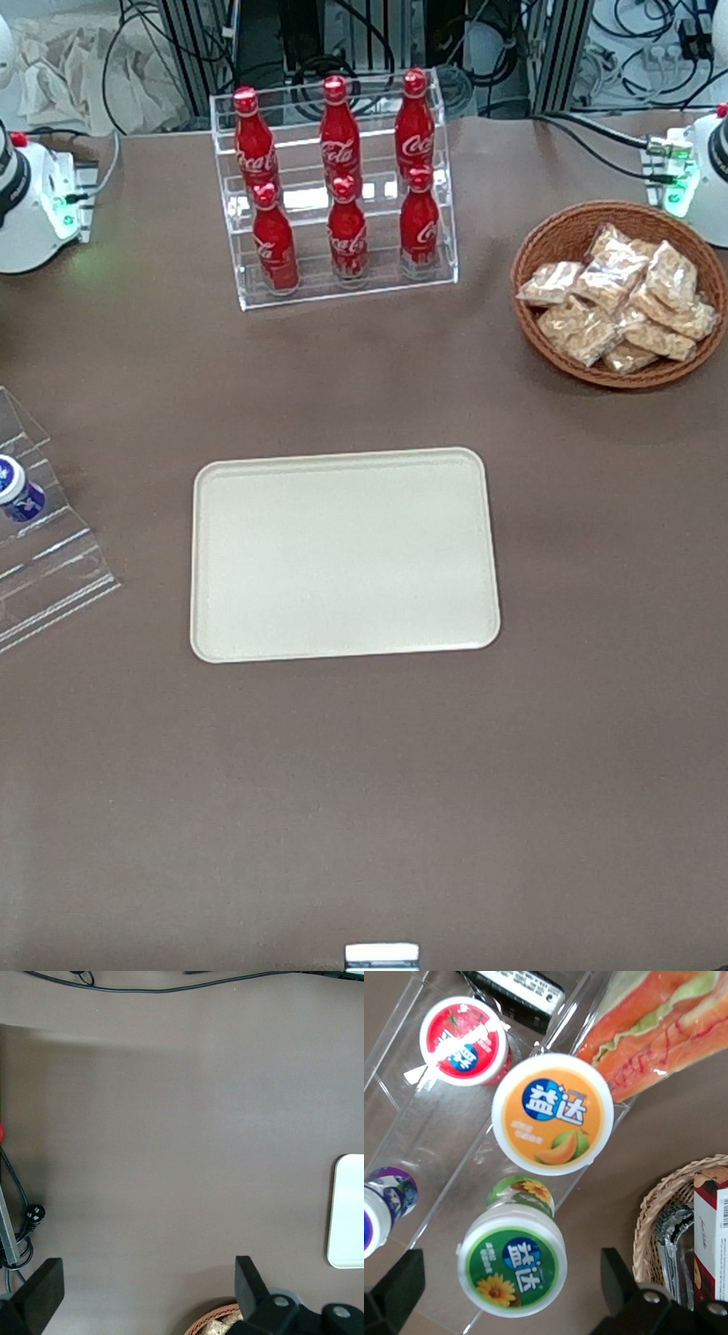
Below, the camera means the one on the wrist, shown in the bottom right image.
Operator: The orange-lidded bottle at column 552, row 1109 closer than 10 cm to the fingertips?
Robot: yes
